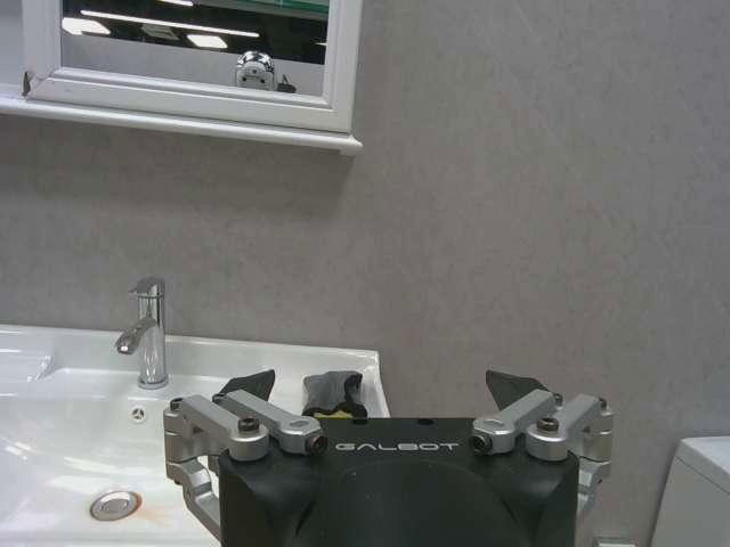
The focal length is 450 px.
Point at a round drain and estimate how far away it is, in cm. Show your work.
Location: (115, 506)
Edge pixels: (91, 505), (138, 505)
Size in pixels = 138 - 91 = 47 px
Physical size ≈ 6.7 cm
Distance from the camera = focal length · physical size / size in pixels = 450 · 6.7 / 47 = 64.1 cm
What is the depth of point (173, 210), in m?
0.79
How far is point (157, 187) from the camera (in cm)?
78.0
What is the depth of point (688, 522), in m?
0.90
